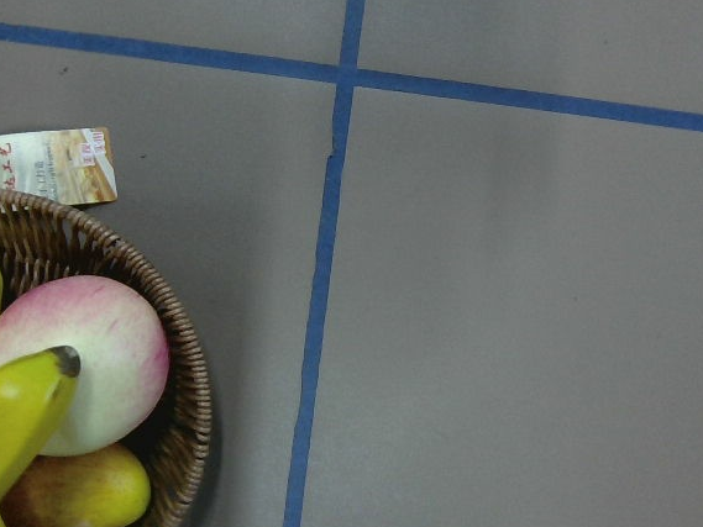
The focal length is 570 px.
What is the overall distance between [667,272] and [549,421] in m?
0.115

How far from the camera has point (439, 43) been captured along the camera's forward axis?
33.2 cm

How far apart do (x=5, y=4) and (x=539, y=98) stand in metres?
0.311

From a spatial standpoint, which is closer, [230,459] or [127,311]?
[127,311]

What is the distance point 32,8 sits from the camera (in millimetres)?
329

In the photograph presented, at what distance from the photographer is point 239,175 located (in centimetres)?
33.5

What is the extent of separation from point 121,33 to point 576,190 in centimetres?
27.9

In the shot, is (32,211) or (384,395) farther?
(384,395)

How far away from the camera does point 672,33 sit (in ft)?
1.094

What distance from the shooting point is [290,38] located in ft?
1.086

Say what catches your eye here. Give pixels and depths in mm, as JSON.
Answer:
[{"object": "yellow-red fruit", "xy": [73, 497], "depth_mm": 286}, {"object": "pink peach", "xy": [115, 356], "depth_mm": 266}]

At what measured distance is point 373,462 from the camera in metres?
0.345

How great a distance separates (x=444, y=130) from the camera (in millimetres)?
335

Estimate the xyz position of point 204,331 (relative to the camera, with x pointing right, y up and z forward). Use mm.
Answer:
(-87, -40, 339)

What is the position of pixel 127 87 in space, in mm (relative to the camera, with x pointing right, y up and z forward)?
(-128, 101, 331)

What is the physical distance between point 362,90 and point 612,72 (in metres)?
0.148

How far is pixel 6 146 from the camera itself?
1.064 ft
